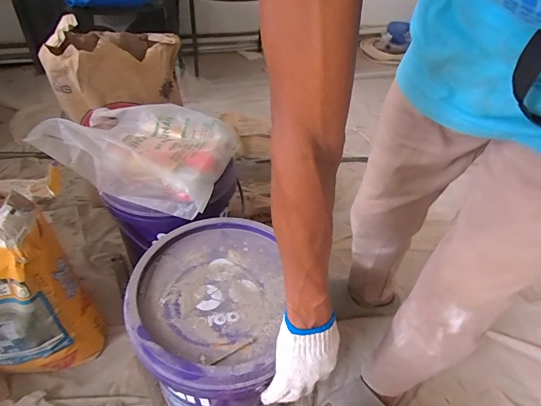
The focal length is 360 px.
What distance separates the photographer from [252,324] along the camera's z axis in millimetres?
550

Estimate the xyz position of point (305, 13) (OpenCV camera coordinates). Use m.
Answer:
(0.024, -0.129, 0.246)

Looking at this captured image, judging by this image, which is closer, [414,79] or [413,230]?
[414,79]

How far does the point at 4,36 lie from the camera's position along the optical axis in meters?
1.954

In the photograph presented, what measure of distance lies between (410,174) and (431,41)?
0.182 meters

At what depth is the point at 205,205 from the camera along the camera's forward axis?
686 mm

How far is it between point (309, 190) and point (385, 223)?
337 millimetres

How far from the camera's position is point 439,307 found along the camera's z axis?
47.6cm

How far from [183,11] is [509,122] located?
1.870 meters

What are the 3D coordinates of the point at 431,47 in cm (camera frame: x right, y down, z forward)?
(19.2, -18.6, 43.6)

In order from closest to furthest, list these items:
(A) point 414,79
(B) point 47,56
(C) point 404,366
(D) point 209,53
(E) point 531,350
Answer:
(A) point 414,79
(C) point 404,366
(B) point 47,56
(E) point 531,350
(D) point 209,53

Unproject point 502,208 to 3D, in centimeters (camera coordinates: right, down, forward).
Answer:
(26.4, 0.6, 41.8)

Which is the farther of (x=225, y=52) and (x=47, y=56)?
(x=225, y=52)

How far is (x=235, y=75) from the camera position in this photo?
1.872 m

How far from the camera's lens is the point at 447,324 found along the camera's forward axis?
0.490 meters

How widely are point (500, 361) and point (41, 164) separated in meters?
1.525

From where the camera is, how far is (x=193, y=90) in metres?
1.724

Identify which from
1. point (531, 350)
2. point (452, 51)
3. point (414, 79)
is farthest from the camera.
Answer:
point (531, 350)

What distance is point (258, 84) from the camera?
73.95 inches

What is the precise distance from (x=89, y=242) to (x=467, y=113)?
1014 mm

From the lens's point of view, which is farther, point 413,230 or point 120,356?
point 120,356

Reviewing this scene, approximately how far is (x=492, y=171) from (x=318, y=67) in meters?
0.295

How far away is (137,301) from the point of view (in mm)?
559
